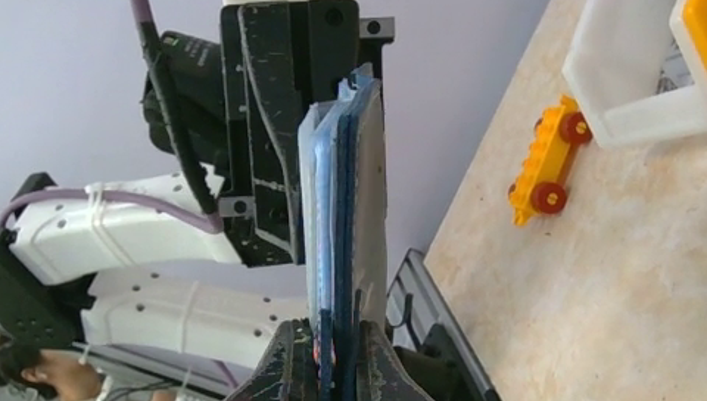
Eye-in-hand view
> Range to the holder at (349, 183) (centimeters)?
11.6
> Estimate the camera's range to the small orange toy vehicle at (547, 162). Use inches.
21.6
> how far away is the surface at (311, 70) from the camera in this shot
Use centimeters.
27.0
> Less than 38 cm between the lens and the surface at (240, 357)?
No
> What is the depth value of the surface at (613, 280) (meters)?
0.439
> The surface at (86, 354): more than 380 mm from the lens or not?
Yes
